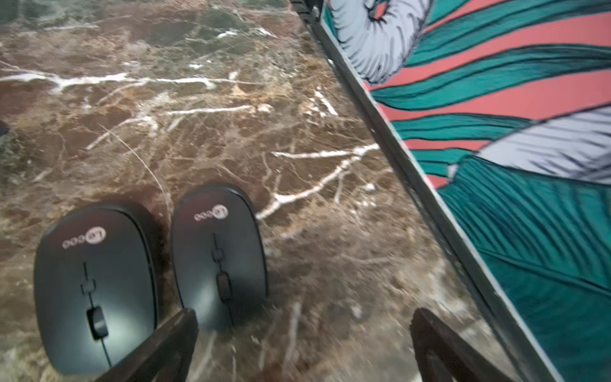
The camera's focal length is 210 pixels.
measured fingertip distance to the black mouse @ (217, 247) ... 3 in
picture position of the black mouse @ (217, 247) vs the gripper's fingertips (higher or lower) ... higher
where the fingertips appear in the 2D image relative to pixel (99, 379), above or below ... above
